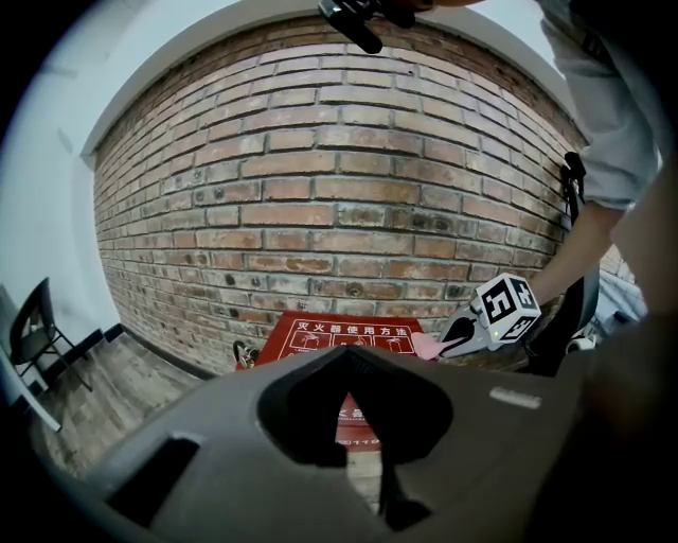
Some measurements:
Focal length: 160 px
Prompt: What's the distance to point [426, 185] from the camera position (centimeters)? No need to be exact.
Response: 32 centimeters

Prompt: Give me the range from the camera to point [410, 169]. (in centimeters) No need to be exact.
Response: 31 centimeters

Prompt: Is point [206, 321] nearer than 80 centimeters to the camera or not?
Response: yes

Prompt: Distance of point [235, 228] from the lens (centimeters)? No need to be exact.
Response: 37 centimeters

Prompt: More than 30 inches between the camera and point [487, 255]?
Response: no

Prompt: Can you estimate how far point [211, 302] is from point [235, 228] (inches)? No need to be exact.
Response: 11 inches

